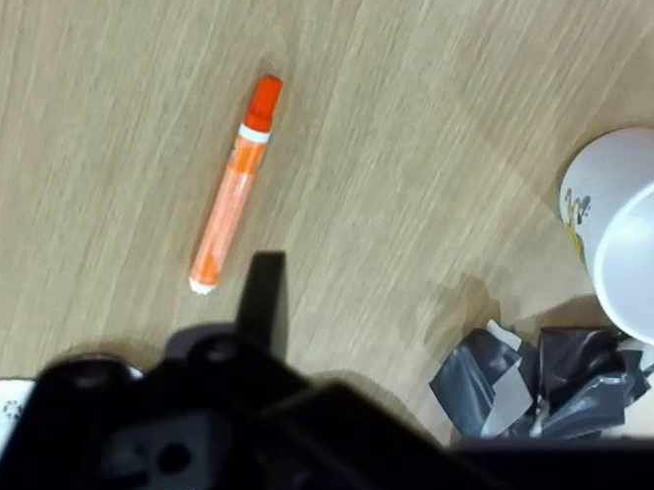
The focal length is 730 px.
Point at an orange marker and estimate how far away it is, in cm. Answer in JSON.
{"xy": [256, 126], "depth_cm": 37.5}
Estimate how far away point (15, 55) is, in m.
0.367
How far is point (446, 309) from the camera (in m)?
0.434
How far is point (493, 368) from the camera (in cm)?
40.1
